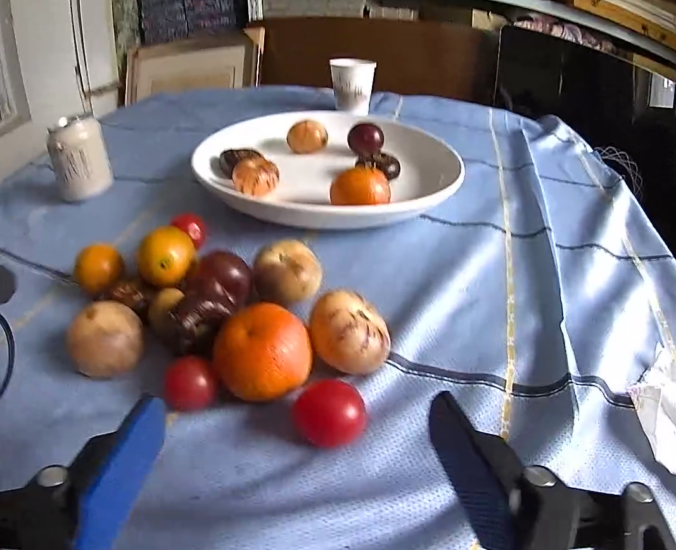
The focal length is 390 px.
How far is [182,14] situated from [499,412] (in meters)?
1.836

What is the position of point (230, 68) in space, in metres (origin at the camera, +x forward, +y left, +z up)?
(1.313, 0.394, 0.799)

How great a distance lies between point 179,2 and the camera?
1.307 metres

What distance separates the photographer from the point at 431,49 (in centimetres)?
117.4

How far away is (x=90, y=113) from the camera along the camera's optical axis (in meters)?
0.336

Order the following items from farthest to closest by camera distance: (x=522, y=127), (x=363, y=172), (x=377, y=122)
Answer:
(x=522, y=127), (x=377, y=122), (x=363, y=172)

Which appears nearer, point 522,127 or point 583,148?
point 583,148

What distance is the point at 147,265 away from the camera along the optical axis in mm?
209

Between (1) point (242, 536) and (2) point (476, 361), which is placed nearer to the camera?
(1) point (242, 536)

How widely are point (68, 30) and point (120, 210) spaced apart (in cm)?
145.4

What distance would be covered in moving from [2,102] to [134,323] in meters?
1.543

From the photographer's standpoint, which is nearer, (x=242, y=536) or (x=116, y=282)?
(x=242, y=536)

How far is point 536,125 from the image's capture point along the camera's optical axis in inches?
23.56

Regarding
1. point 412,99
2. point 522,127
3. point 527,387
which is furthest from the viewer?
point 412,99

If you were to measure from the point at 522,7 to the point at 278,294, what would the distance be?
1.450 meters

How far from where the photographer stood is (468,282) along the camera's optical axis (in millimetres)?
260

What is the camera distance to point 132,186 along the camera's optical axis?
14.88 inches

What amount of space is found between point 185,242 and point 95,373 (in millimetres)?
94

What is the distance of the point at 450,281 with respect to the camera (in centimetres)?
26.0

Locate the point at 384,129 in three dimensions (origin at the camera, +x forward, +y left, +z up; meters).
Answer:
(0.441, -0.058, 0.173)

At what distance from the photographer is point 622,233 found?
317mm

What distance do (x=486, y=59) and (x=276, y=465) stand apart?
1394mm

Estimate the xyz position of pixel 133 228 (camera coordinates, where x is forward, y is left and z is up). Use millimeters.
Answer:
(310, 179, 43)
